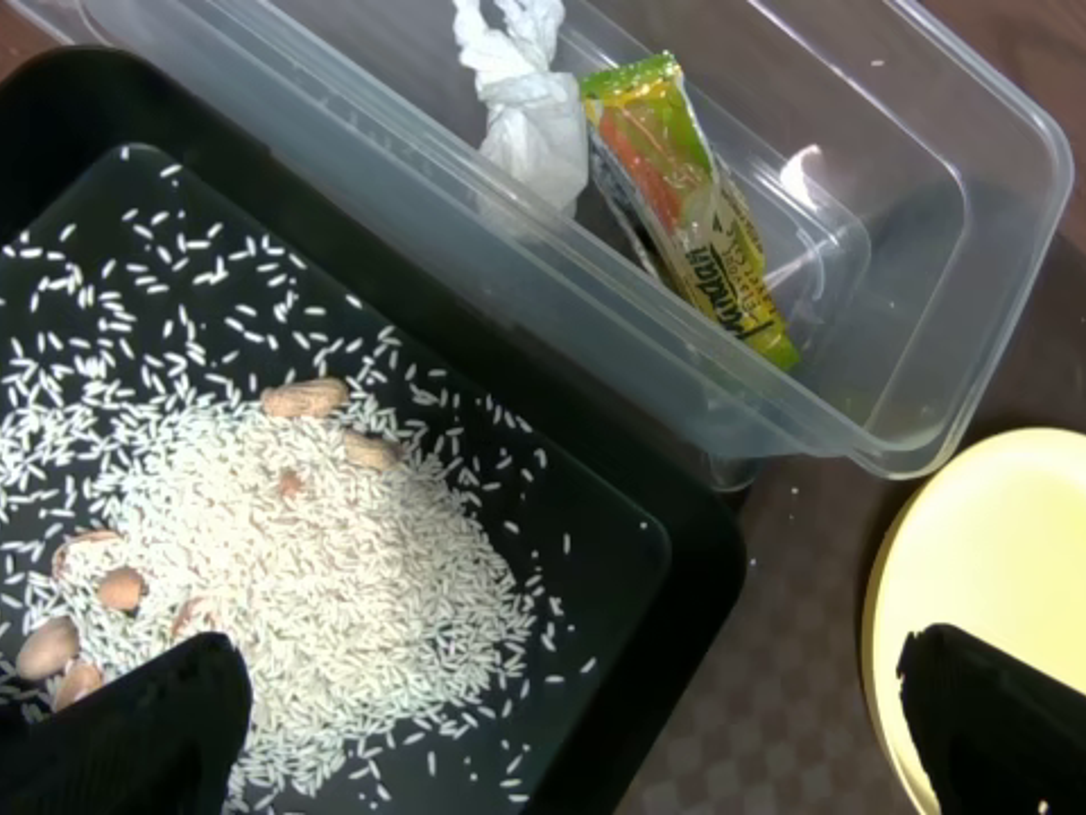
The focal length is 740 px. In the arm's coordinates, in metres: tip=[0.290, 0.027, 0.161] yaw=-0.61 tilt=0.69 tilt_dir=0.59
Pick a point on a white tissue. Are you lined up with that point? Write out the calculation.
White tissue: pixel (535, 143)
Where the gripper would land if it went straight down: (425, 589)
Error right in the picture ≈ 0.027 m
Error up in the picture ≈ 0.150 m
Picture right, in the arm's axes = (cos(yaw), sin(yaw)) = (cos(-0.61), sin(-0.61)) = (0.820, -0.573)
Picture up, in the arm's axes = (-sin(yaw), cos(yaw)) = (0.573, 0.820)
Move = error right × picture right + error up × picture up = 0.027 × (0.820, -0.573) + 0.150 × (0.573, 0.820) = (0.108, 0.108) m
Goal = tip + move = (0.290, 0.027) + (0.108, 0.108) = (0.398, 0.135) m
Length of the move = √(0.108² + 0.108²) = 0.153 m
Lined up (within 0.02 m)? 0.153 ≥ 0.02, so no
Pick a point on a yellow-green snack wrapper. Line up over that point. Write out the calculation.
Yellow-green snack wrapper: pixel (677, 202)
Where the gripper would land if it went straight down: (425, 589)
Error right in the picture ≈ 0.086 m
Error up in the picture ≈ 0.143 m
Picture right, in the arm's axes = (cos(yaw), sin(yaw)) = (cos(-0.61), sin(-0.61)) = (0.820, -0.573)
Picture up, in the arm's axes = (-sin(yaw), cos(yaw)) = (0.573, 0.820)
Move = error right × picture right + error up × picture up = 0.086 × (0.820, -0.573) + 0.143 × (0.573, 0.820) = (0.152, 0.068) m
Goal = tip + move = (0.290, 0.027) + (0.152, 0.068) = (0.442, 0.095) m
Length of the move = √(0.152² + 0.068²) = 0.167 m
Lined up before the move (within 0.02 m)? 0.167 ≥ 0.02, so no
